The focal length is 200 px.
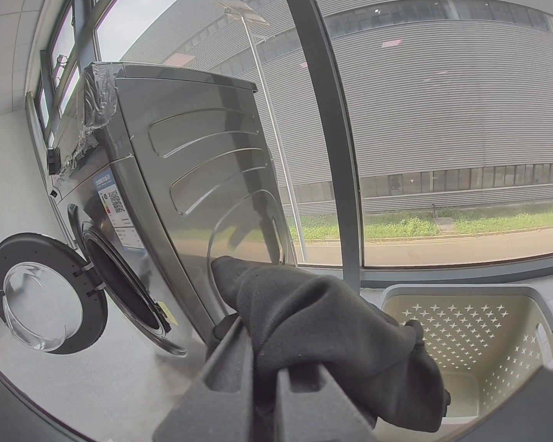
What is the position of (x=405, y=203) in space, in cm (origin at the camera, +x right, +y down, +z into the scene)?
(47.5, -5.8, 67.5)

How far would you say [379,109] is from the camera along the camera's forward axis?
556mm

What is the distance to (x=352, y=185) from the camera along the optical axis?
1.985 ft

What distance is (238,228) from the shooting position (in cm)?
37.5

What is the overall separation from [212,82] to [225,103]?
50 mm

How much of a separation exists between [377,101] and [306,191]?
41.5 centimetres

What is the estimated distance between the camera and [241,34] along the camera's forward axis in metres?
0.579

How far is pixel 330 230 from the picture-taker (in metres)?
0.845

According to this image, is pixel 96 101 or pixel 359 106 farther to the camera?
pixel 359 106

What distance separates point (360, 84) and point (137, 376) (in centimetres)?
137.3

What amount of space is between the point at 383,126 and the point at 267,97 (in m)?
0.422

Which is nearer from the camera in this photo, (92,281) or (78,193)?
(78,193)

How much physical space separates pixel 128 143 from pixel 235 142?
22.1 cm

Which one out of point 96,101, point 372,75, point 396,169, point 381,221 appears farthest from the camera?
point 381,221

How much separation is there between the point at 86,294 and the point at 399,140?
1.131 metres

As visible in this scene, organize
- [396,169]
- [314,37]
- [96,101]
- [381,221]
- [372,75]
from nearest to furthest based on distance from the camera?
[96,101]
[314,37]
[372,75]
[396,169]
[381,221]

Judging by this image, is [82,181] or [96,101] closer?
[96,101]

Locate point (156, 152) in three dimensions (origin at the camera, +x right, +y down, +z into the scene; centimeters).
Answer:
(-15.0, -8.6, 21.7)

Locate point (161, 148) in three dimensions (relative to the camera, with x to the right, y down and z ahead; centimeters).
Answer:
(-14.8, -9.4, 22.5)

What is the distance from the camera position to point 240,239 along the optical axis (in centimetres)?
37.8

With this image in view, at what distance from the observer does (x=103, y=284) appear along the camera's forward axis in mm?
498

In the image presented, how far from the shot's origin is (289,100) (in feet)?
2.128

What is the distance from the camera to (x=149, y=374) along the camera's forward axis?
606 millimetres
